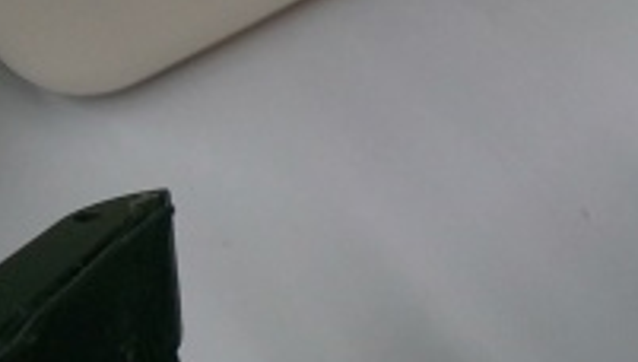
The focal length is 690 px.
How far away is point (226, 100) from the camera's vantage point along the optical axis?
0.803ft

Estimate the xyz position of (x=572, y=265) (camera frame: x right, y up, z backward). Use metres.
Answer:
(0.070, -0.023, -0.183)

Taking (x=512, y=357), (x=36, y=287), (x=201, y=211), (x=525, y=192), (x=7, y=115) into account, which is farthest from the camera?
(x=7, y=115)

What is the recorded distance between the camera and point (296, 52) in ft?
0.826

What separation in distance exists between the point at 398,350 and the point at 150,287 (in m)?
0.109

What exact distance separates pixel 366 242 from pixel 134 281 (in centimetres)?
12.4

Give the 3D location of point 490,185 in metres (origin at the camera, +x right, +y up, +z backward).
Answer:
(0.052, -0.002, -0.203)

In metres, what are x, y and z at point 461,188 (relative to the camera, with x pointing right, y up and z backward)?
(0.043, -0.002, -0.204)

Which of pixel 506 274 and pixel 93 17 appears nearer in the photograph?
pixel 506 274

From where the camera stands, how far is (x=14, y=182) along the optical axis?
0.242 m

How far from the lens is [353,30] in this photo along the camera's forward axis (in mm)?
253

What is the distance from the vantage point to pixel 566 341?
17.2cm

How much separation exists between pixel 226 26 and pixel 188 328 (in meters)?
0.106

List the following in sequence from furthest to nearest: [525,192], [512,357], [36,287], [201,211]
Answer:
[201,211] > [525,192] > [512,357] > [36,287]

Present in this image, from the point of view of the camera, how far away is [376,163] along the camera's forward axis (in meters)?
0.217

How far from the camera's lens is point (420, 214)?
203 mm

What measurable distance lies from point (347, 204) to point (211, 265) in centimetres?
4.3

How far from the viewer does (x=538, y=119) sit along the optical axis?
0.213 meters

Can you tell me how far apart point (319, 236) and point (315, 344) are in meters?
0.033

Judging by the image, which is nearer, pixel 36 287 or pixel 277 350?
pixel 36 287

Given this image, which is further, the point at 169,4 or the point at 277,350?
the point at 169,4

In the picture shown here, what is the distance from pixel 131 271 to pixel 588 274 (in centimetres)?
13.7

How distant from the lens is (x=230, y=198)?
22.0cm
